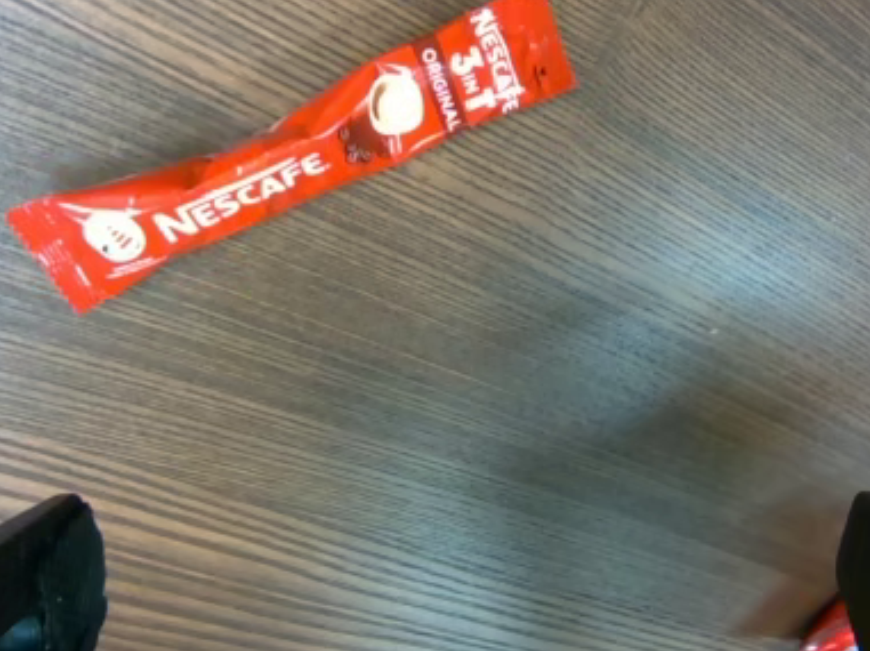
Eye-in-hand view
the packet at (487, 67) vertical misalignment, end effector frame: Up 3.3 cm
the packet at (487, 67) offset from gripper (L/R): Right 0.5 cm
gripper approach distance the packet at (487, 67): 14.0 cm
